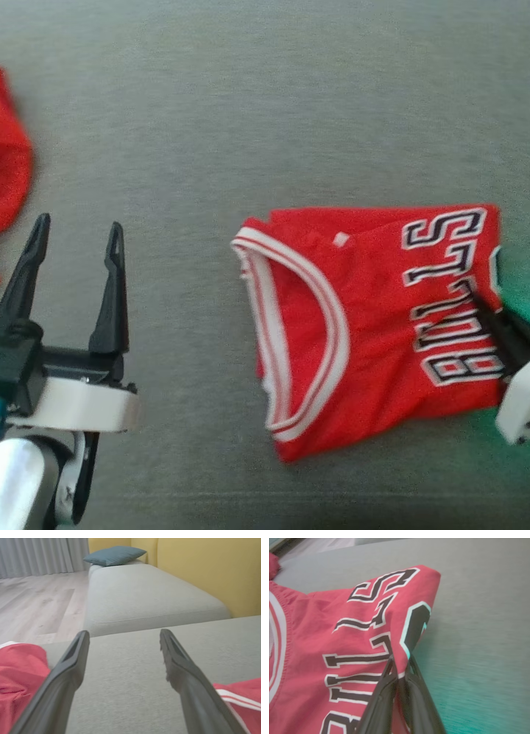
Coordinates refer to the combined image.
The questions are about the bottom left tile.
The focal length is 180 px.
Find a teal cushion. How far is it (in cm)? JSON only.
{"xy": [113, 555], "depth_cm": 168.2}
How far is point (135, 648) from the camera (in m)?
0.389
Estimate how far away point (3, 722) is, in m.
0.213
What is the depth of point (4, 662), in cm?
29.2
